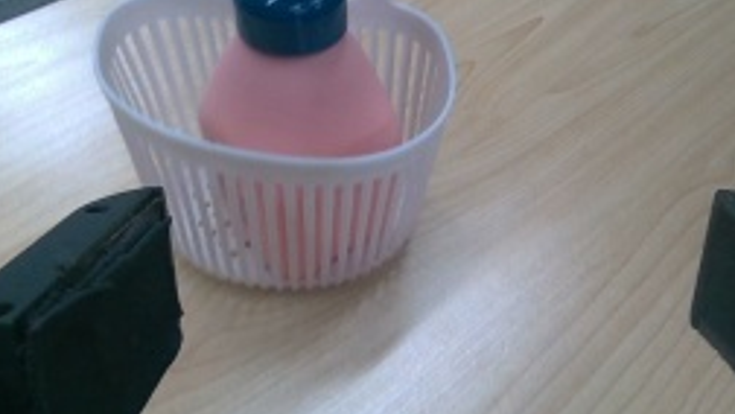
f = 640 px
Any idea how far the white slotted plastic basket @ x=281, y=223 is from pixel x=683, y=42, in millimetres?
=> 320
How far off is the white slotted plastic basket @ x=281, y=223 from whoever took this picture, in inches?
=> 9.4
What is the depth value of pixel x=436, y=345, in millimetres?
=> 272
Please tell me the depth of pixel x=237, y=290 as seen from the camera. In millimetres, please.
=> 288
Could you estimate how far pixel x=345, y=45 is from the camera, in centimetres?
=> 22.0
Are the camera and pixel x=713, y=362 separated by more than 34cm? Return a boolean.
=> False
